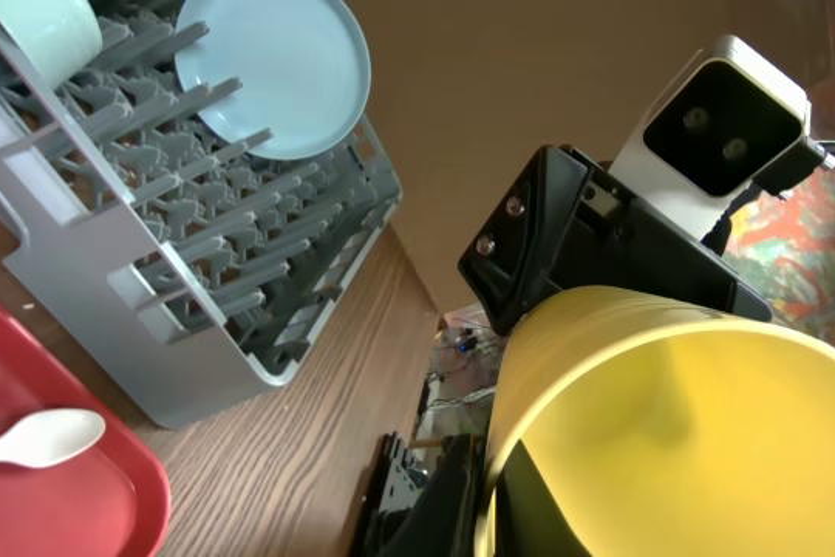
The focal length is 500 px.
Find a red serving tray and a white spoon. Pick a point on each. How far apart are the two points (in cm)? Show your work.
Red serving tray: pixel (85, 508), depth ≈ 31.3 cm
White spoon: pixel (48, 438), depth ≈ 30.0 cm
Gap in the image plane ≈ 5.0 cm
Depth gap = 31.3 - 30.0 = 1.3 cm
Straight-line distance = √(gap in the image plane² + depth gap²) = √(5.0² + 1.3²) = 5.2 cm
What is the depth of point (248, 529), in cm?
42.2
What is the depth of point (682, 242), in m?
0.193
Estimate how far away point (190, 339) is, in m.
0.343
